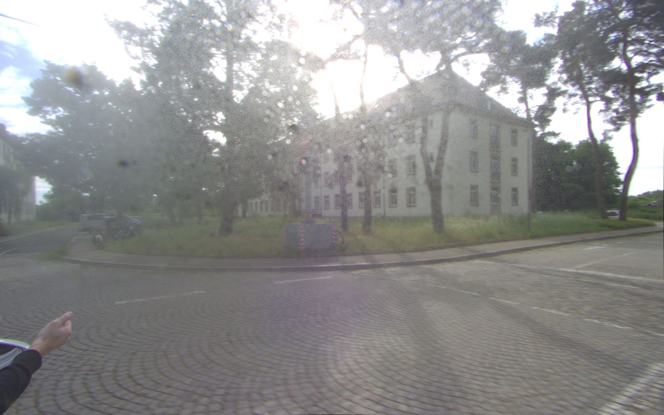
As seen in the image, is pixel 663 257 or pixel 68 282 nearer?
pixel 68 282

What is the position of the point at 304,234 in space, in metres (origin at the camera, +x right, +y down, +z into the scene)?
(-0.96, 0.70, 11.84)

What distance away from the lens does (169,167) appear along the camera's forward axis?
592 inches

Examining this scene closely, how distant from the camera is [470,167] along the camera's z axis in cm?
3644

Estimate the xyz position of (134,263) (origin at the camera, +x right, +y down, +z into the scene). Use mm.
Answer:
(-6333, 1512, 10827)

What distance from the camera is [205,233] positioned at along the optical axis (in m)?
18.0

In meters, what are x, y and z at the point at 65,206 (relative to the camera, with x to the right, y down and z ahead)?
(-60.12, -1.48, 76.35)

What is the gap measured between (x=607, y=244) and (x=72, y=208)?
93.3 m

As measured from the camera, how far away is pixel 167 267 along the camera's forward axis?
10265 millimetres

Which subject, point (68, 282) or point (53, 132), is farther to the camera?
point (53, 132)

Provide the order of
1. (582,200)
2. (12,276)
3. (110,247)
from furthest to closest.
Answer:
(582,200), (110,247), (12,276)

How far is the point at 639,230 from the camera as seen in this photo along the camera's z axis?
78.6ft

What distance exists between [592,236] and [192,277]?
20.5m

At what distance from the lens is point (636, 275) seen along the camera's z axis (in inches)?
315

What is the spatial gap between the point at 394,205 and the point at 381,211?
226 cm

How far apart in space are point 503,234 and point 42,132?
101 feet

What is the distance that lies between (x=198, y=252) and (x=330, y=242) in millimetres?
4830

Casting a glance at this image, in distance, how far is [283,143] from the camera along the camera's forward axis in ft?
67.4

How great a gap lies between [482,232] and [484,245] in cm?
163

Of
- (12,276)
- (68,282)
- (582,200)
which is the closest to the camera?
(68,282)

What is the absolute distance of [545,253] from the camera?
1245 centimetres

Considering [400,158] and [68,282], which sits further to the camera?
[400,158]

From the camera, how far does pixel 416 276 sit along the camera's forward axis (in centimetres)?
823
